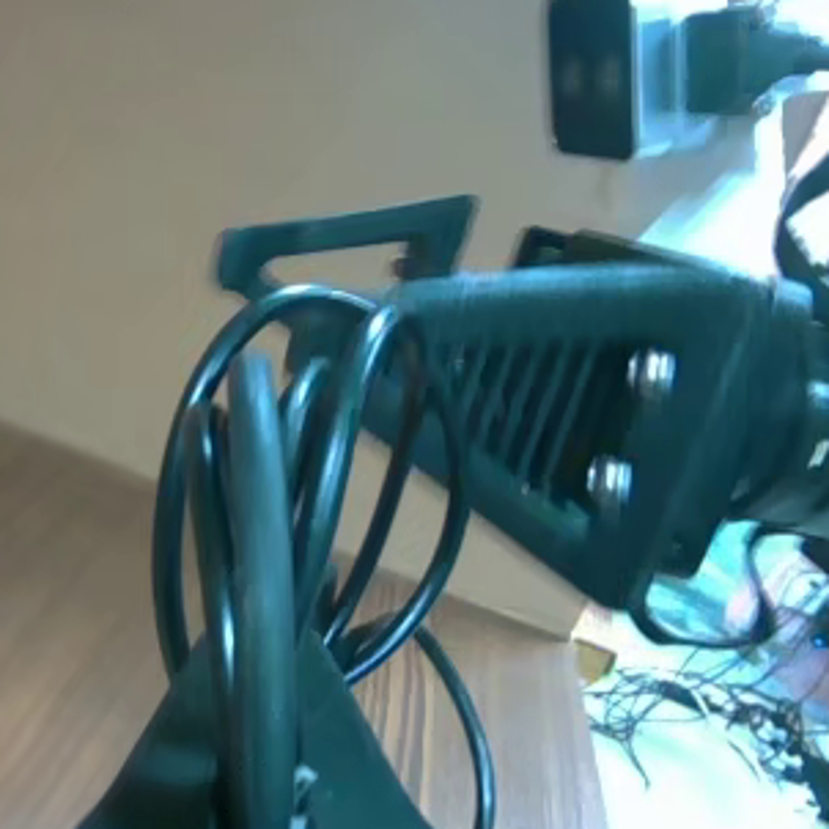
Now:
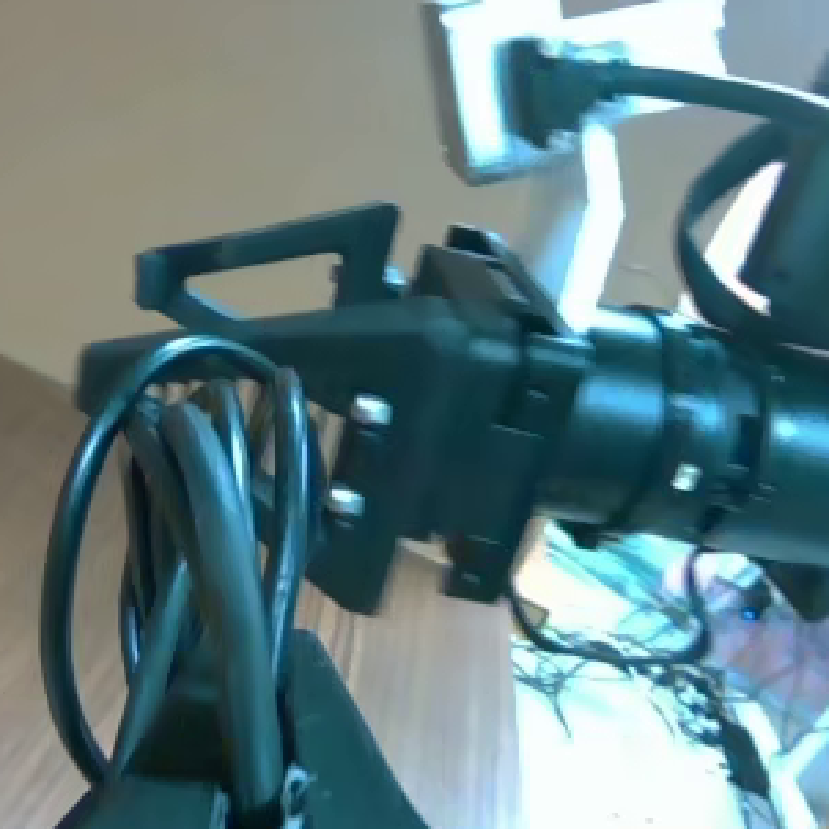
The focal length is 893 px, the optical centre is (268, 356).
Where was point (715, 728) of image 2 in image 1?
[798, 764]
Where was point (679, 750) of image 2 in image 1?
[763, 790]
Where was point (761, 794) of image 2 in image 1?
out of view
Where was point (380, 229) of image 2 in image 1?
moved
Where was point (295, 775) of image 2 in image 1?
on the gripper
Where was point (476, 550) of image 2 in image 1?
moved
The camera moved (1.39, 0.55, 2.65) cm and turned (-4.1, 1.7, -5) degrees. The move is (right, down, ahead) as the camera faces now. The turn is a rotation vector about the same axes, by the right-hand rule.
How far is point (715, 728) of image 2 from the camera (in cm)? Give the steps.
Match in image 1: (798, 764)
Lens distortion: small
Corrected for the turn = (798, 764) rotated by (4.1, -1.7, 5) degrees = (715, 724)
Disparity in y = 724 - 728 = -4 px, too small to triangulate
Depth by eye ~ 225.2 cm
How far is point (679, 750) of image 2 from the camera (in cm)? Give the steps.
Match in image 1: (763, 790)
Lens distortion: small
Corrected for the turn = (763, 790) rotated by (4.1, -1.7, 5) degrees = (679, 746)
Disparity in y = 746 - 750 = -4 px, too small to triangulate
Depth by eye ~ 213.9 cm
